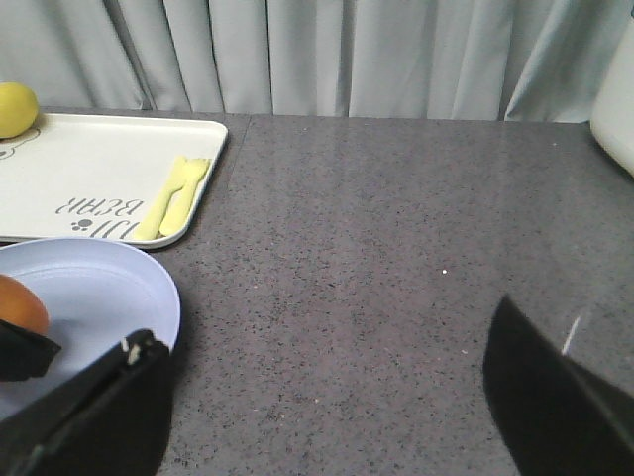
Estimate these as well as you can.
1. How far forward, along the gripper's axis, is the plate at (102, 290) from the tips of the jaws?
0.271 meters
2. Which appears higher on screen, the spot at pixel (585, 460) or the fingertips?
The fingertips
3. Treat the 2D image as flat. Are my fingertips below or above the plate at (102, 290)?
Below
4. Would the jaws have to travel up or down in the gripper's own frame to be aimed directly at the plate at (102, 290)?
Down
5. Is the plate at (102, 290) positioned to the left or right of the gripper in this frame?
Left
